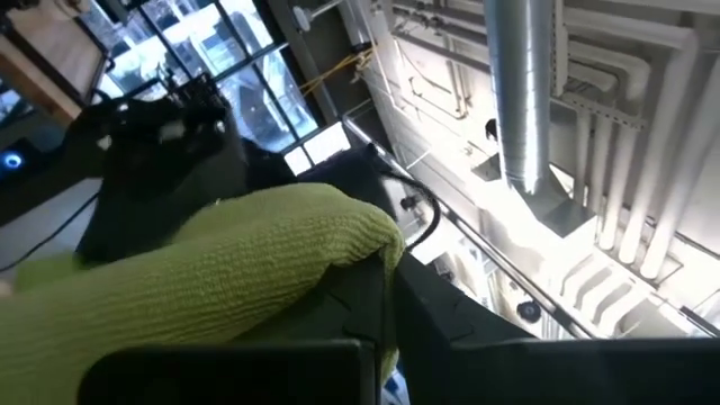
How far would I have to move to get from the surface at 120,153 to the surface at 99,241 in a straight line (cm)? approximately 5.7 cm
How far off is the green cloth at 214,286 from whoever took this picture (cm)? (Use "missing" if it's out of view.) approximately 8.0 cm
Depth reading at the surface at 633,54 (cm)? approximately 177.6 cm
